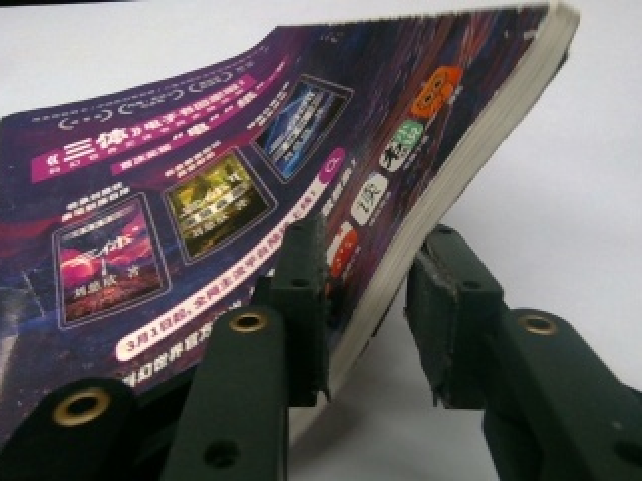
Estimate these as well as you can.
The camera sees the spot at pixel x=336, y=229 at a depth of twelve centimetres.
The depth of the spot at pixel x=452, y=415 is twelve centimetres.
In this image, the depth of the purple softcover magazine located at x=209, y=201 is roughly twenty centimetres.
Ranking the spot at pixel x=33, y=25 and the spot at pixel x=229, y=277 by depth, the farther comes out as the spot at pixel x=33, y=25.
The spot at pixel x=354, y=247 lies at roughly ten centimetres from the camera.
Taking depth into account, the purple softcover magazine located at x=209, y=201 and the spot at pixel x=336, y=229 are ten centimetres apart.
